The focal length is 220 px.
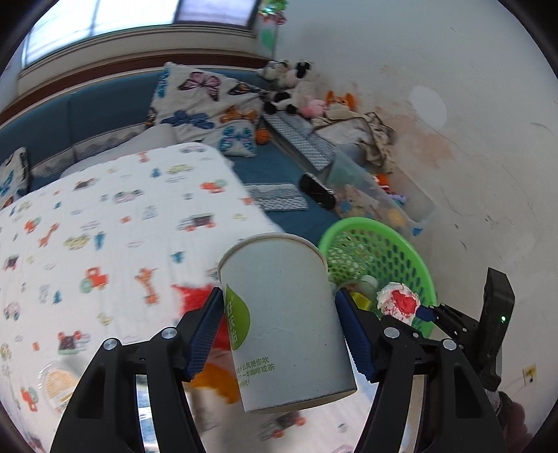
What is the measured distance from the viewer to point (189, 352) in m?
0.066

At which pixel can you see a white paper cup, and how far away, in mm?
(284,324), 81 mm

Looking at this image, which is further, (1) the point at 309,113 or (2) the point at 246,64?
(2) the point at 246,64

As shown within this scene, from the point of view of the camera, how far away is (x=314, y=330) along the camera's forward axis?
8.1 centimetres

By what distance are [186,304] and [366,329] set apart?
0.164 meters

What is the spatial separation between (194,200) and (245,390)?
30.3 cm

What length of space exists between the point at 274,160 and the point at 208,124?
373 millimetres

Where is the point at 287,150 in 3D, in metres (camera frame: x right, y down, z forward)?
(0.046, -0.460, 1.078)

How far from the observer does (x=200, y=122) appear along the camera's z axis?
33.65 inches

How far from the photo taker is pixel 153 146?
0.698 meters

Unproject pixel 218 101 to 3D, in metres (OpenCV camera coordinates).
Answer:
(-0.291, -0.657, 0.864)

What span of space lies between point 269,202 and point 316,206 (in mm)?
200

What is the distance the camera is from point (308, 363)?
2.75 inches

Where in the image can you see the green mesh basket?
(401, 258)

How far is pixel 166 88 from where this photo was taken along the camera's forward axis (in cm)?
71.1

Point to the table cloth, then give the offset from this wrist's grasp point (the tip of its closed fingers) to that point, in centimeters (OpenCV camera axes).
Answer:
(105, 227), offset (-25.6, -5.0, 11.1)

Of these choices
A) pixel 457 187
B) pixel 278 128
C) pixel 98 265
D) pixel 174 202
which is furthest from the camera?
pixel 278 128

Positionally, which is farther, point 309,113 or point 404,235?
point 309,113

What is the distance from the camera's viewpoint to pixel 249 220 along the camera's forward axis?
0.327 meters

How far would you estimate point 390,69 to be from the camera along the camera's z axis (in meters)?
0.659
